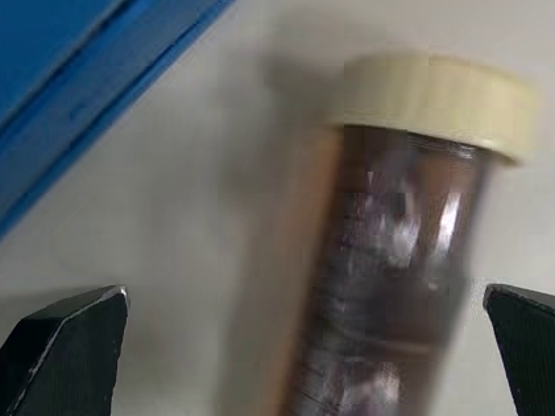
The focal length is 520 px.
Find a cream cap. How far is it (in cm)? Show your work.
Position in the image: (434, 102)
Endpoints: (341, 79), (536, 122)
Apparent size = sqrt((536 - 341)^2 + (122 - 79)^2) = 200 px
Physical size ≈ 3.6 cm
Distance = focal length * physical size / apparent size = 520 * 3.6 / 200 = 9.4 cm
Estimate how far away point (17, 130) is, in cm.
7.1
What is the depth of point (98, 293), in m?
0.097
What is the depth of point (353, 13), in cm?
10.7
